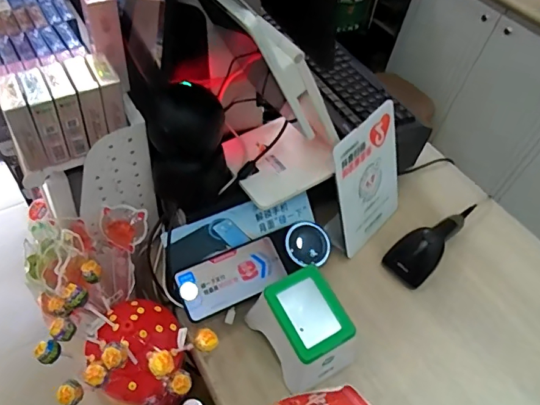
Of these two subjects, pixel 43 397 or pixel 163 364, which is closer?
pixel 163 364

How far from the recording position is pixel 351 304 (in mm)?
691

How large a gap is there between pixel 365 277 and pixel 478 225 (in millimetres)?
231

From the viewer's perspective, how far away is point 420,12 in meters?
1.638

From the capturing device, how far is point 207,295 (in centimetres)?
60.0

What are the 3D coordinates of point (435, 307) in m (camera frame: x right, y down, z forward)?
(0.244, 0.158, 0.709)

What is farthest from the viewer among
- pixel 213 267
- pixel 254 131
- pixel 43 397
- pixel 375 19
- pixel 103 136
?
pixel 375 19

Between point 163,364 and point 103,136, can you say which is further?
point 103,136

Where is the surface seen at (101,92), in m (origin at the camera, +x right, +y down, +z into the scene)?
(-0.183, -0.120, 0.467)

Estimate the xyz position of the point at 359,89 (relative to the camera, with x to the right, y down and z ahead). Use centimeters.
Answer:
(14.8, -19.2, 78.6)

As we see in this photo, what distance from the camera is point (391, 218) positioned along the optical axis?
0.800m

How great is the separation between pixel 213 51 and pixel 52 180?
0.262m

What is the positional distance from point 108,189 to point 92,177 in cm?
3.7

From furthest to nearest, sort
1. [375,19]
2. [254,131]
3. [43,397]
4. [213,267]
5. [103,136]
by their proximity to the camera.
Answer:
[375,19] > [43,397] > [254,131] > [213,267] > [103,136]

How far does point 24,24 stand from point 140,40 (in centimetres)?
19.6

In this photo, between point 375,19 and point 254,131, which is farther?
point 375,19

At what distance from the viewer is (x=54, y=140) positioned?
0.479 metres

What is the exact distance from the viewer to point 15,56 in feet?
1.720

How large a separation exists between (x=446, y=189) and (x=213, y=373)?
1.726ft

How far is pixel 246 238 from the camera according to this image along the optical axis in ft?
2.177

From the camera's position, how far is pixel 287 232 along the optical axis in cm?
67.5

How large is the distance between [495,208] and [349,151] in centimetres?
35.0

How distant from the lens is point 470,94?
5.150ft
